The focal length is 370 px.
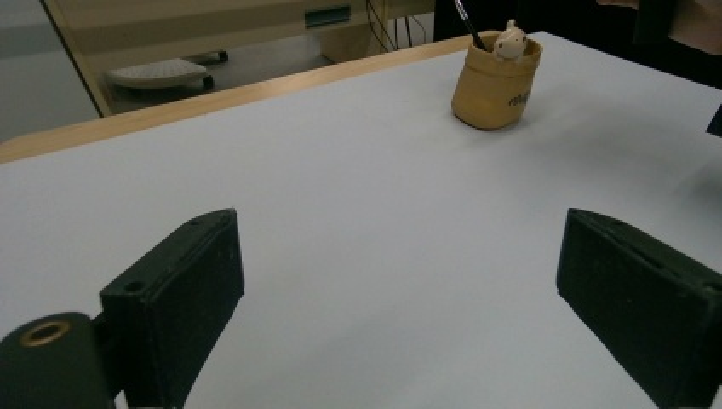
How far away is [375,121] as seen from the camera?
411 millimetres

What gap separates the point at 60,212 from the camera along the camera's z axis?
294 mm

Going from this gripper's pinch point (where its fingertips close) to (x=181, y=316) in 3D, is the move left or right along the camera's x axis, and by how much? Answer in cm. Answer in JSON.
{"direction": "left", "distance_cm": 4.3}

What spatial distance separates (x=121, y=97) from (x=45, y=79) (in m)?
0.686

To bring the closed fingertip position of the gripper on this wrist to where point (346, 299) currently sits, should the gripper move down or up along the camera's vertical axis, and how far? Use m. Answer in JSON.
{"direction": "down", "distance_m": 0.054}

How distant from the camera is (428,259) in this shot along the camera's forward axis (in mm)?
264

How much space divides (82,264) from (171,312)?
9.83 inches

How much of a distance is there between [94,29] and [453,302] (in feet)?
4.643

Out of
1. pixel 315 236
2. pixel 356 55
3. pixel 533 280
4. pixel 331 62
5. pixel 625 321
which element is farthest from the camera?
pixel 331 62

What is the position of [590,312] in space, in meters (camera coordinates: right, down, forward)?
(0.053, 0.025, 0.086)

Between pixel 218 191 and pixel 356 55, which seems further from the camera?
pixel 356 55

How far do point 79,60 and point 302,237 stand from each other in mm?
1315

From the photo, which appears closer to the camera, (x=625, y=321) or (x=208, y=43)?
(x=625, y=321)

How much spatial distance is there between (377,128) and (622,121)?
0.282 m

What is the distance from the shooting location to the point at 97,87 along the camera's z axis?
4.010 ft

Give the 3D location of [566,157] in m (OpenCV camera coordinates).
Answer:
(0.202, -0.046, 0.363)

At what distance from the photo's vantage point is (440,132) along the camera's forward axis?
39.7cm

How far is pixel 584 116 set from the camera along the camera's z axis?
42.7 cm

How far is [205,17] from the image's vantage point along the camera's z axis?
132.5 cm

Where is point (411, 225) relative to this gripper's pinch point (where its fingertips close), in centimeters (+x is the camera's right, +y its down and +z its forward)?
(2.9, 1.0, 17.6)

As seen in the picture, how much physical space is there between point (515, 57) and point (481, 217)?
0.165m

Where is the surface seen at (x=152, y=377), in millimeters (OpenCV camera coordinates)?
(-35, 29, 62)

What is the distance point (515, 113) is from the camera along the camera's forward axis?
1.286 feet

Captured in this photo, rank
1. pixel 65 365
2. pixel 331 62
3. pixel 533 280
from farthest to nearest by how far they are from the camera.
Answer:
pixel 331 62
pixel 533 280
pixel 65 365

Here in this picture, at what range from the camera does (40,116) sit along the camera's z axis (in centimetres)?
116.3

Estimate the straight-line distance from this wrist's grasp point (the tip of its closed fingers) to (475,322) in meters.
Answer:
0.144

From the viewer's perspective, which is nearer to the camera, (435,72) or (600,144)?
(600,144)
